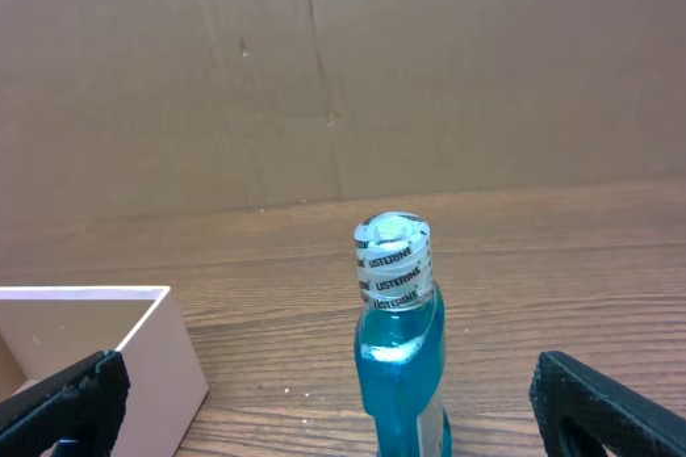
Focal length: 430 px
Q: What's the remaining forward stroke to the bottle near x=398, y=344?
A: Approximately 0.053 metres.
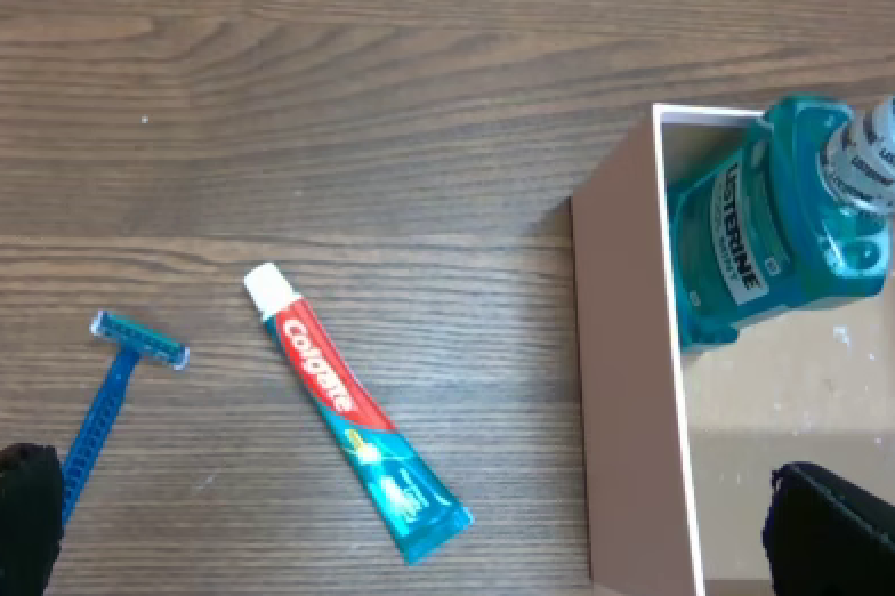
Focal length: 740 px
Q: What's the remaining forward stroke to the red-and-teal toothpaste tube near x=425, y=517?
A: Approximately 0.159 metres.
